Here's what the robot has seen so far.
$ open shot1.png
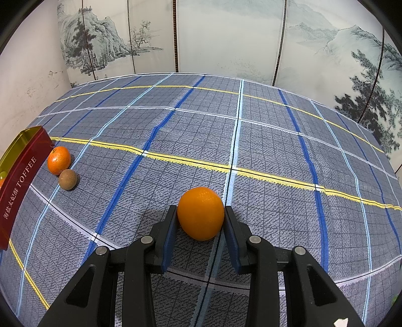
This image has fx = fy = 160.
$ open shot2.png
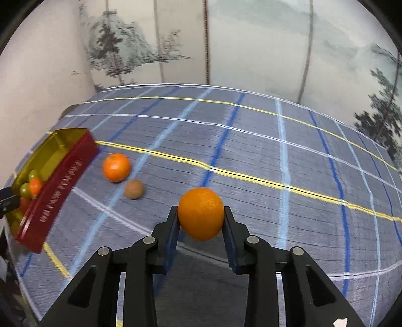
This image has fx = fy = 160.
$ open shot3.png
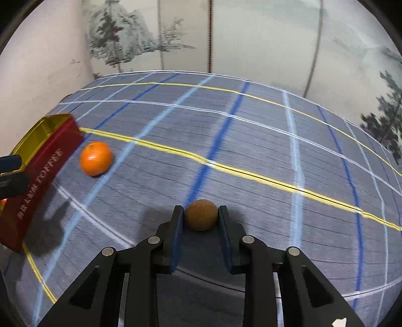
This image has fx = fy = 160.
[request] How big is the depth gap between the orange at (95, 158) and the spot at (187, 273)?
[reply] 4.1cm
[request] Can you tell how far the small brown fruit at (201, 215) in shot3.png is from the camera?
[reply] 10.5cm
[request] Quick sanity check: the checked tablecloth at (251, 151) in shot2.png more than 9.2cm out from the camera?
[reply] yes
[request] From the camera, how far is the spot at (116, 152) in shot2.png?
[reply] 24.1cm
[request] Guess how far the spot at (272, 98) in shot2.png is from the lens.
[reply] 38.2cm
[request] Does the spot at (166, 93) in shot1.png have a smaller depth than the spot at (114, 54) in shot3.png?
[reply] yes
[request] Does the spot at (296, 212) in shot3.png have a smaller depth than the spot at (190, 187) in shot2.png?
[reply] yes
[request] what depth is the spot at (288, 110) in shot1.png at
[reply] 25.9cm
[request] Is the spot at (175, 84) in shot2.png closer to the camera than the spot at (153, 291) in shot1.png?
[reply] no
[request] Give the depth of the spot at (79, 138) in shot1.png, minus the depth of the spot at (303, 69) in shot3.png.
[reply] -25.9cm
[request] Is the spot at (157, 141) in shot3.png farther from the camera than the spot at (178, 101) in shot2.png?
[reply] no
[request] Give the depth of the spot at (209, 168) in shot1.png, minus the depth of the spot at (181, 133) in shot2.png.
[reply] -10.7cm
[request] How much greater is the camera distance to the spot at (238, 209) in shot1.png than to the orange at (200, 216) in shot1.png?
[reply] 3.3cm
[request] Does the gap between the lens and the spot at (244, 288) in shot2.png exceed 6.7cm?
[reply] yes
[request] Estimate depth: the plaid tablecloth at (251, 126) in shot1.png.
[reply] 21.2cm
